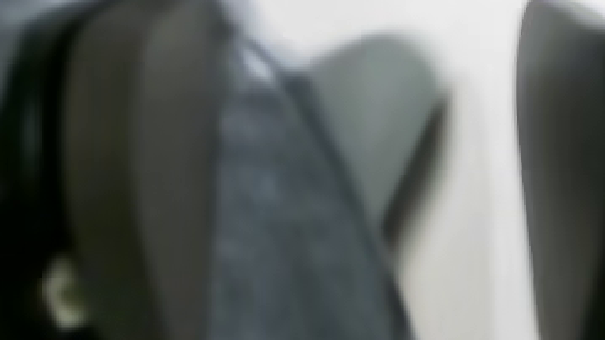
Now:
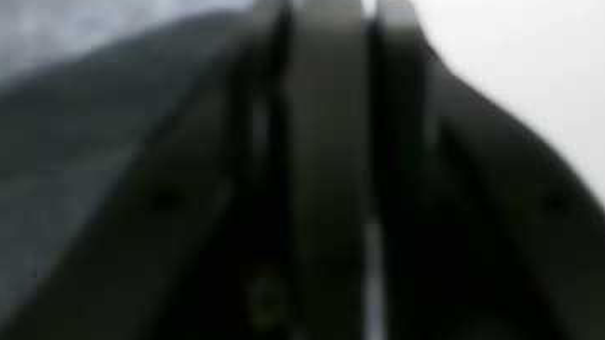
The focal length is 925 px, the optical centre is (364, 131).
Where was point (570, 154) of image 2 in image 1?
out of view
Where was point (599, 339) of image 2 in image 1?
on the gripper
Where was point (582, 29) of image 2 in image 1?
out of view
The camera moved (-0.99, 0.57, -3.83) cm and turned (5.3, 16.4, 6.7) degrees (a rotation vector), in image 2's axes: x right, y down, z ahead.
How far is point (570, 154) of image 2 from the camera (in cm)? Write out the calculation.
Same point in image 1: out of view, so can't triangulate
Depth by eye ~ 18.0 cm
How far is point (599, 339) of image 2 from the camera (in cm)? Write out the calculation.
Same point in image 1: it moves with the camera, so can't triangulate
Depth by eye ~ 6.8 cm
